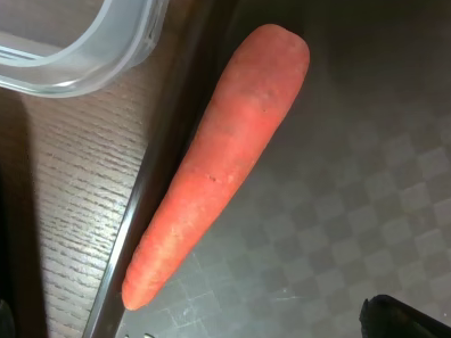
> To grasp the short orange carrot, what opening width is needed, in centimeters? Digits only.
2.5
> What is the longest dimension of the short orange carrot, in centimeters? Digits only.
13.7
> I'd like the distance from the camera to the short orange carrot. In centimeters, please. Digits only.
13.5
